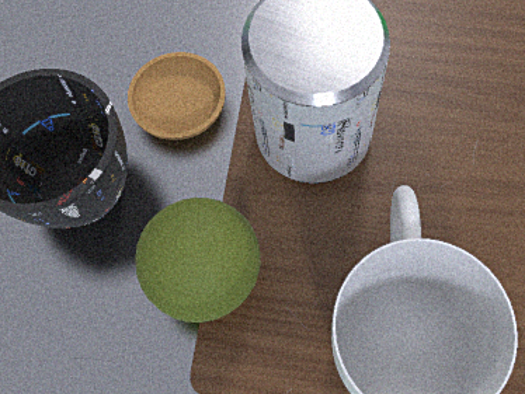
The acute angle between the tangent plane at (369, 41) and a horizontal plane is 0°.
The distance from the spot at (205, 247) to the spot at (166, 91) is 145 mm.
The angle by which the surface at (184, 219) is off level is 24°.
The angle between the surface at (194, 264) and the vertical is 69°.
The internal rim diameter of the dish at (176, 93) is 56 mm.
